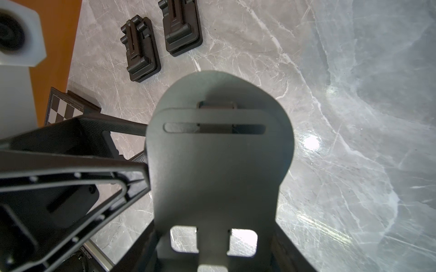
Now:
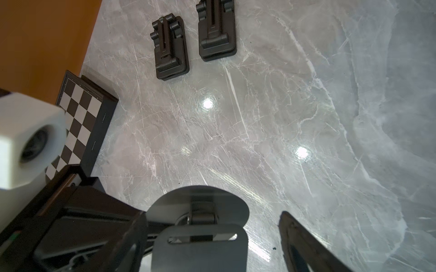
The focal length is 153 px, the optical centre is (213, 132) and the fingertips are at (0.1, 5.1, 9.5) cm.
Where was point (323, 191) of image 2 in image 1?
[304, 172]
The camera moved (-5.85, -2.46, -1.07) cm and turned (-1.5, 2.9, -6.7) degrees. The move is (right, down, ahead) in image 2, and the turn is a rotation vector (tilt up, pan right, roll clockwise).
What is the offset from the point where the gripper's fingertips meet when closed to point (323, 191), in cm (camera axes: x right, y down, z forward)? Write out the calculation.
In image 1: (304, 172)
Lens distortion: small
With the camera's turn undone = (304, 172) rotated by (1.5, -2.9, 6.7) degrees = (288, 176)
Disparity in x = 288 - 323 = -35 px
Pixels from centre = 288 - 213 = 75 px
Depth = (focal length * move right - pixels from centre * move ahead) / disparity = (153 * (-5.85) - 75 * (-1.07)) / (-35) = (-895.05 - (-80.25)) / (-35) = -814.8 / (-35) = 23.3 cm
Right of the camera ≈ 16.9 cm
Down from the camera ≈ 8.4 cm
From the fingertips = (right, down, depth) - fingertips = (16.9, 8.4, 23.3) - (0.1, 5.1, 9.5) = (16.8, 3.3, 13.8) cm
Between the fingers? no
